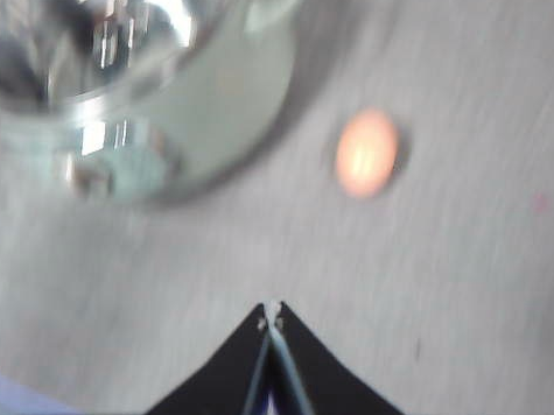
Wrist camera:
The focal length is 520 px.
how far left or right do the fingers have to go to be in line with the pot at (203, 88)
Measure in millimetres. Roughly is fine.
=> 43 millimetres to the left.
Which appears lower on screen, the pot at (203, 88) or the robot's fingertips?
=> The robot's fingertips.
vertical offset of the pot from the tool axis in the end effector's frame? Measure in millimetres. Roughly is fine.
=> 27 millimetres up.
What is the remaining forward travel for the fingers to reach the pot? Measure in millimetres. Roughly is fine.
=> About 225 millimetres.
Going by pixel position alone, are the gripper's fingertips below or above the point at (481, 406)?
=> Above.
